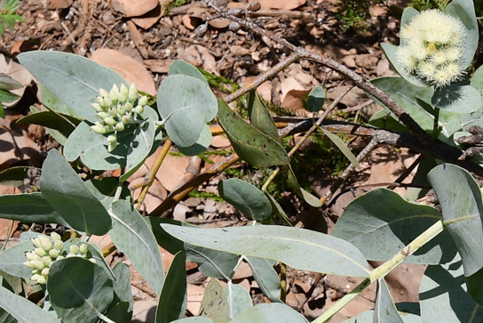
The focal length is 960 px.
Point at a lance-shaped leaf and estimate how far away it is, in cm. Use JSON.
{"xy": [279, 246], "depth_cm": 46.9}
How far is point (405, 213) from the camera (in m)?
0.52
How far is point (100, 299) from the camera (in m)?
0.57
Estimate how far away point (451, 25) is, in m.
0.57
